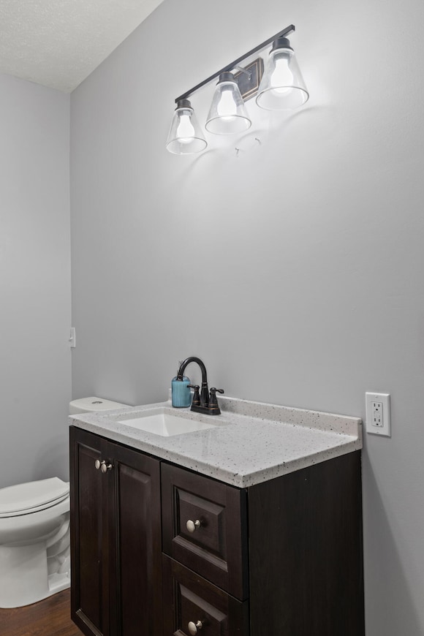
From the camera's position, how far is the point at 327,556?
1204mm

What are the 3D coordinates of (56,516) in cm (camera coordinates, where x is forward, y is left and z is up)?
(216, 73, -93)

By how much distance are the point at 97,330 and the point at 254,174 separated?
4.82 feet

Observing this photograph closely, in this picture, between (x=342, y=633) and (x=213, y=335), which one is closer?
(x=342, y=633)

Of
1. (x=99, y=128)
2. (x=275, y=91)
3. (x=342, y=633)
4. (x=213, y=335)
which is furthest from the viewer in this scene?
(x=99, y=128)

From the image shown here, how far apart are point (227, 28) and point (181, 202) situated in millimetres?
688

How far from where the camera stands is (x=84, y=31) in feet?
7.94

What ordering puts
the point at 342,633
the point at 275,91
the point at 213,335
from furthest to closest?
the point at 213,335
the point at 275,91
the point at 342,633

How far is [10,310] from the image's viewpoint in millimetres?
2814

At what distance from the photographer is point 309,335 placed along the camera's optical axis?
1.52m

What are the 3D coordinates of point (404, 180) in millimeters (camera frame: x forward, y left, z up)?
(1272, -524, 374)

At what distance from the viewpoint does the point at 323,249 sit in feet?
4.85

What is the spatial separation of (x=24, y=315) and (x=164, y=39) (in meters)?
1.73

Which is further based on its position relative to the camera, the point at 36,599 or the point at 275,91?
the point at 36,599

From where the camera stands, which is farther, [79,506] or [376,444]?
[79,506]

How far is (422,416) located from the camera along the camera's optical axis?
1227mm

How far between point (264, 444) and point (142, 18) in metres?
2.16

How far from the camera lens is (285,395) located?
1.59 metres

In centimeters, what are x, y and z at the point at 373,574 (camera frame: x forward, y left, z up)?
(132, -46, -73)

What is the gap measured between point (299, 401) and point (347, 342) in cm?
28

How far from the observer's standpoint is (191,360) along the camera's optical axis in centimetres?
185

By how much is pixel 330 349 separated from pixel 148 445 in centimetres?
63

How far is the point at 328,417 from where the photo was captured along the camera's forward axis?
56.1 inches
